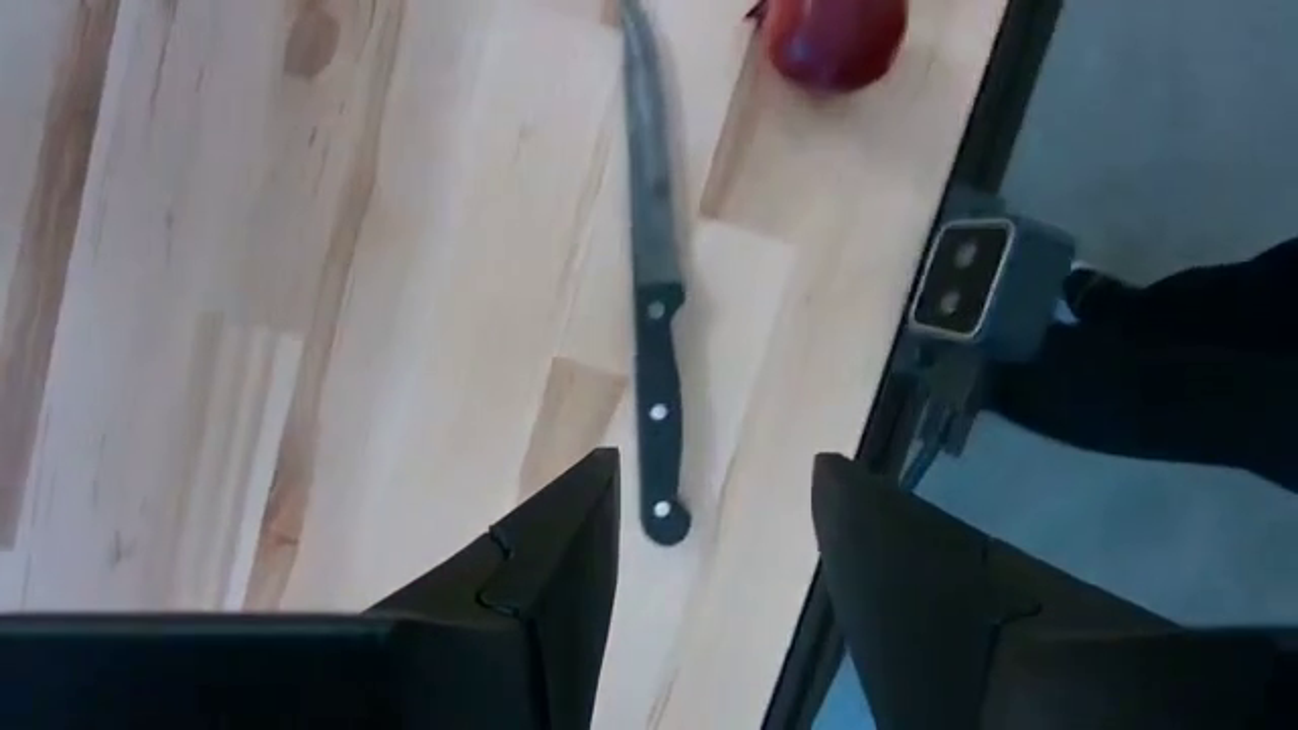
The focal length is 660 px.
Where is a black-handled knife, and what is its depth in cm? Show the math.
Pixel: (654, 386)
Opposite edges: (633, 273), (682, 271)
Span in the image = sqrt((682 - 633)^2 + (273 - 271)^2) = 49 px
Actual span: about 1.9 cm
Distance = focal length * actual span / span in the image = 660 * 1.9 / 49 = 25.6 cm
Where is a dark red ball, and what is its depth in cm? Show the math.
Pixel: (834, 33)
Opposite edges: (763, 46), (899, 46)
Span in the image = 899 - 763 = 136 px
Actual span: about 4.6 cm
Distance = focal length * actual span / span in the image = 660 * 4.6 / 136 = 22.3 cm
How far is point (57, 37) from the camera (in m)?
0.23
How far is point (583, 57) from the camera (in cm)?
24.7
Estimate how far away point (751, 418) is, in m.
0.28
